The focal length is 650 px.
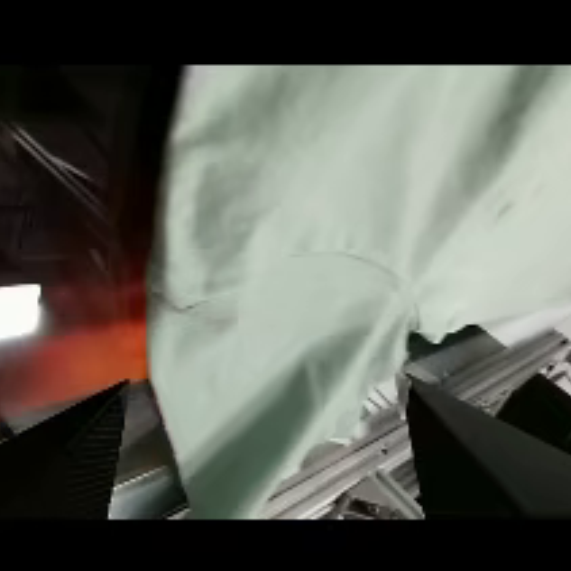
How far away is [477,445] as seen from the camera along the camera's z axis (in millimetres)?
89

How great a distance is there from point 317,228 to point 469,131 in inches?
3.86

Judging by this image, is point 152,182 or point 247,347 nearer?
point 152,182

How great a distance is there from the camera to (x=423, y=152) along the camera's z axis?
0.286m

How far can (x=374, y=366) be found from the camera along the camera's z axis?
1.273 ft

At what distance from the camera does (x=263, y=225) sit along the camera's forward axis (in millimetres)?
234

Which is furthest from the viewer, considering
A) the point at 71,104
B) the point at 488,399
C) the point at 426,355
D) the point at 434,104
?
the point at 488,399

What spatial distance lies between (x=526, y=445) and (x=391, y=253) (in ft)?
0.764

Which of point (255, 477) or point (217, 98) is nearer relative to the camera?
point (217, 98)

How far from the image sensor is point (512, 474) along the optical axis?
81 millimetres

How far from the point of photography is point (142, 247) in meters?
0.210

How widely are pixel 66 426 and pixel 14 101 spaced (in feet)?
0.306

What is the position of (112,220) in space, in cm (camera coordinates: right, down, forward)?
(-5.3, -2.0, 19.6)

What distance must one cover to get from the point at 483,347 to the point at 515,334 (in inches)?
2.98

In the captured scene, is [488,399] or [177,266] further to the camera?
[488,399]

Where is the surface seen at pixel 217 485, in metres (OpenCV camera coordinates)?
(-0.035, 0.105, 0.335)

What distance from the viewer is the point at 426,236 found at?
0.338 m

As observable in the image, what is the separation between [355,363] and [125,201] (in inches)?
7.92

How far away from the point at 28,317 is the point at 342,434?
278 mm

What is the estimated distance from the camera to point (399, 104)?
250 millimetres

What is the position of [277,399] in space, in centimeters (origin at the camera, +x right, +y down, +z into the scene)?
(-0.4, 5.6, 32.1)

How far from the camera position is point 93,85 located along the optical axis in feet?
0.539

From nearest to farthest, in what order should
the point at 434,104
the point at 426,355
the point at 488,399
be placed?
the point at 434,104
the point at 426,355
the point at 488,399
